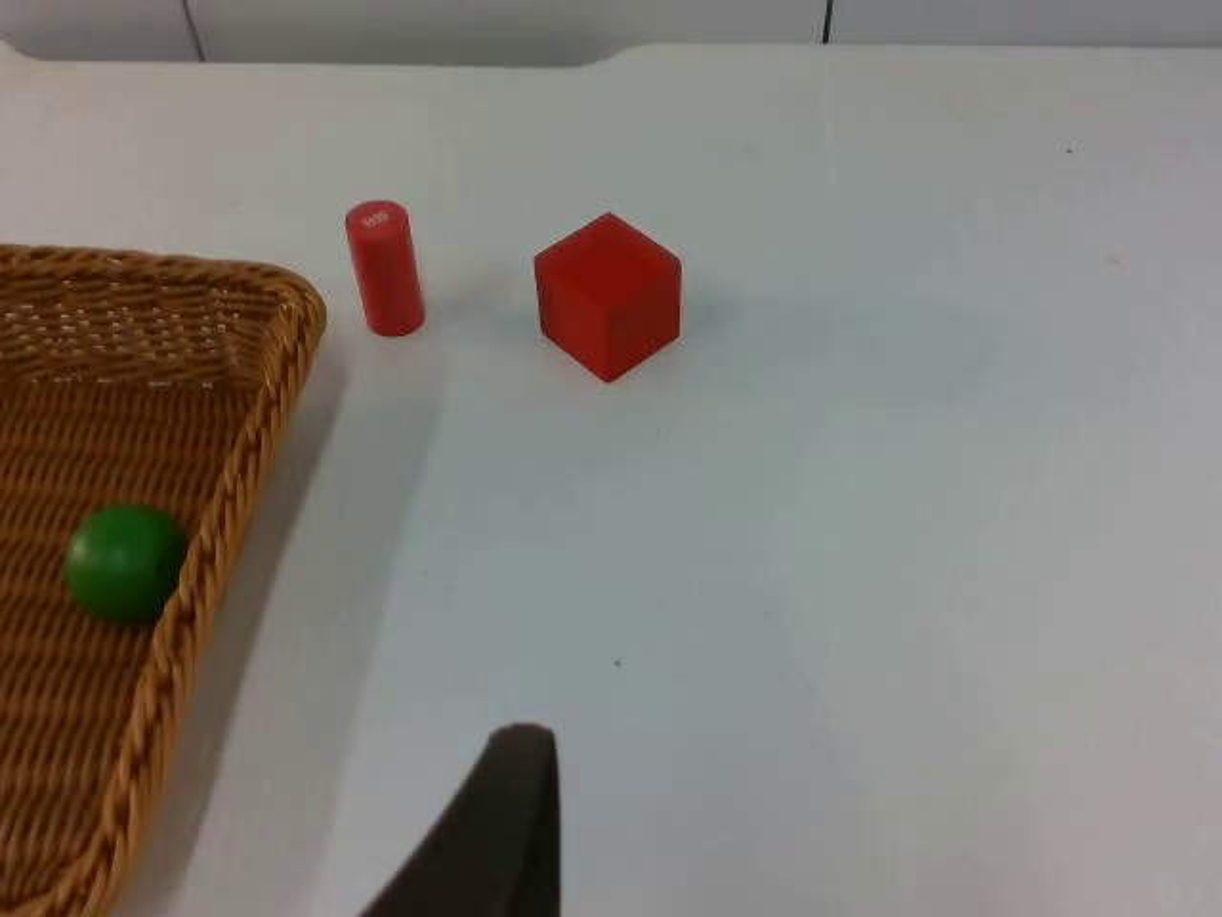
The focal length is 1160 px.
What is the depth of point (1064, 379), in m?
0.542
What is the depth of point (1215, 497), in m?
0.494
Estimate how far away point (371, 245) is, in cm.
53.2
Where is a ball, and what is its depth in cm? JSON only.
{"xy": [126, 558], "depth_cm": 42.6}
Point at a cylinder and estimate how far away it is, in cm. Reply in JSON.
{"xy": [386, 268], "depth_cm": 54.3}
